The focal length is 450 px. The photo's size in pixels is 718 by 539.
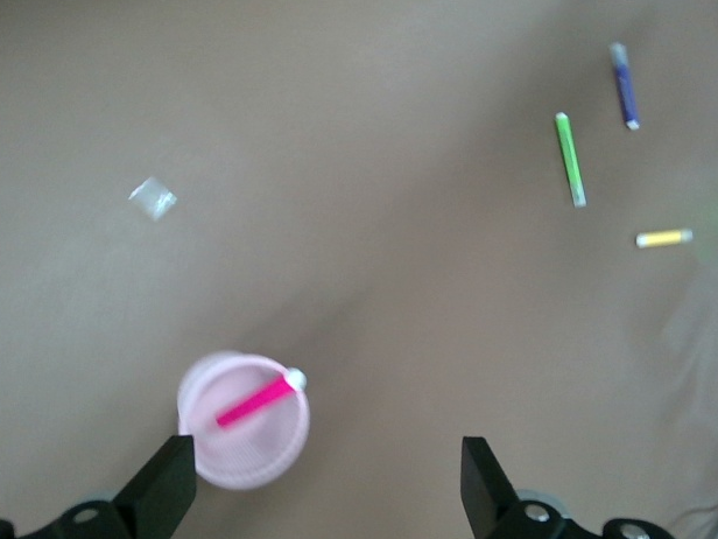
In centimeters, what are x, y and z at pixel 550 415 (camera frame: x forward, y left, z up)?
(56.4, -24.2, -18.4)

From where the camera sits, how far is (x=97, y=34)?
39.1 centimetres

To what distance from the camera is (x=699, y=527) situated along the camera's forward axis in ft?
2.176

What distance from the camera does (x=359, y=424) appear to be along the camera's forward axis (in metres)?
0.452

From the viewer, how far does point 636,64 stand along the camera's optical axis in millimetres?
741

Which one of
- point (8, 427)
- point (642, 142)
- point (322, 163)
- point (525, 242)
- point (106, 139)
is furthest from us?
point (642, 142)

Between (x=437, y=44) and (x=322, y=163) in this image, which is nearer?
(x=322, y=163)

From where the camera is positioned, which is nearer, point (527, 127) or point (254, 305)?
point (254, 305)

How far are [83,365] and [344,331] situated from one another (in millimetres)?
229

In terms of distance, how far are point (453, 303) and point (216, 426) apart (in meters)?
0.286

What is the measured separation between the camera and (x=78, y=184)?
371 mm

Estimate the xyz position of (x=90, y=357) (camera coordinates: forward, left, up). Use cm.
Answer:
(35.9, 21.6, -7.1)

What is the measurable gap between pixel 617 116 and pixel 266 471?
71.2 centimetres

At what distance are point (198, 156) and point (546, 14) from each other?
55.3 cm

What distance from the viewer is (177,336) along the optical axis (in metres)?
0.389

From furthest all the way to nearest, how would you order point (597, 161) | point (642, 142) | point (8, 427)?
point (642, 142) → point (597, 161) → point (8, 427)

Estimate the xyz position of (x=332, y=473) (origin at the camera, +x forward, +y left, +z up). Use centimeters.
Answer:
(43.3, 2.5, -19.7)

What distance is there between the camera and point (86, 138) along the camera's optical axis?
0.378 meters

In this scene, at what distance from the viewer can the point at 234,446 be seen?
37.0 cm

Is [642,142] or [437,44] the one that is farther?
[642,142]

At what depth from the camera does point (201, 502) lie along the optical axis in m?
0.380

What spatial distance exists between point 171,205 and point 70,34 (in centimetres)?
16.4

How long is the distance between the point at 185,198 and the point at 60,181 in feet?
0.318
